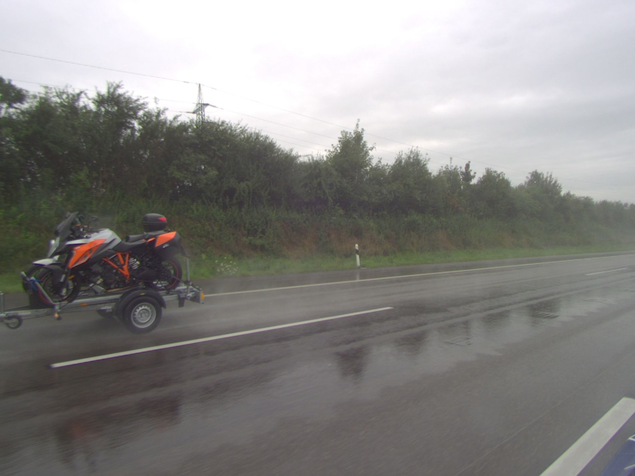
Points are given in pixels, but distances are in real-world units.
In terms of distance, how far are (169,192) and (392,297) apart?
13.7m

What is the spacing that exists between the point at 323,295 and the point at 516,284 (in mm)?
6024

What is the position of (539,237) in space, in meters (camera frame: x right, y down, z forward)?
(21.87, -0.08, 41.71)

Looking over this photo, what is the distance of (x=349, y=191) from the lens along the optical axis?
2827cm

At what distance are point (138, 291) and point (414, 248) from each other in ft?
74.2

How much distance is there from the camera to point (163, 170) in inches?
787

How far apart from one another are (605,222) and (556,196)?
1035 centimetres

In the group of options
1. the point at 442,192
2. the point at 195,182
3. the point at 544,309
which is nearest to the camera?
the point at 544,309

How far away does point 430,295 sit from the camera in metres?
9.86

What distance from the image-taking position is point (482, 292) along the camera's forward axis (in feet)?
34.4

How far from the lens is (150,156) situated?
62.8 feet

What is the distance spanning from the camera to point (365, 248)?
2454 centimetres

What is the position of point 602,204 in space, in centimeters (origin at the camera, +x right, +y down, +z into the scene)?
(4206, -474, 6269)

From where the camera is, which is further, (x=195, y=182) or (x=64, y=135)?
(x=195, y=182)

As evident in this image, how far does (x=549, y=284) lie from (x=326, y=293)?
21.9ft

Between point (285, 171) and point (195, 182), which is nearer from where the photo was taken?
point (195, 182)

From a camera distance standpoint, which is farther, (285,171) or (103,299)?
(285,171)

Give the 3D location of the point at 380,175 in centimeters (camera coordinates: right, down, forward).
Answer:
(476, -459, 3172)

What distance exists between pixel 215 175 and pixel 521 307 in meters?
16.5

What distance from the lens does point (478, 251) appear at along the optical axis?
3085cm

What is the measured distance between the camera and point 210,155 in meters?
21.5

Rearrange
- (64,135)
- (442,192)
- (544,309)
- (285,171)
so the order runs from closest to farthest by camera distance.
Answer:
(544,309)
(64,135)
(285,171)
(442,192)

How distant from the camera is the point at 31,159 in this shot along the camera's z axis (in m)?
16.6
